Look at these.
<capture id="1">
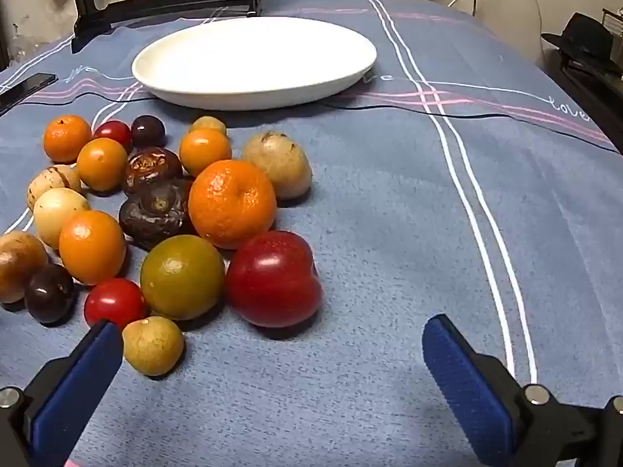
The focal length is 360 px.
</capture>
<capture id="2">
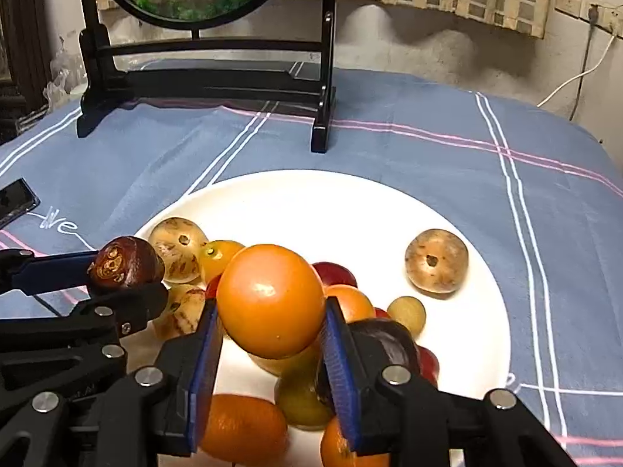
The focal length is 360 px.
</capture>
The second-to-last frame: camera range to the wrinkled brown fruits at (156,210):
19.1 centimetres
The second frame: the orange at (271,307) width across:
3.6 centimetres
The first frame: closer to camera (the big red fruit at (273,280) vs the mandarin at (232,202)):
the big red fruit
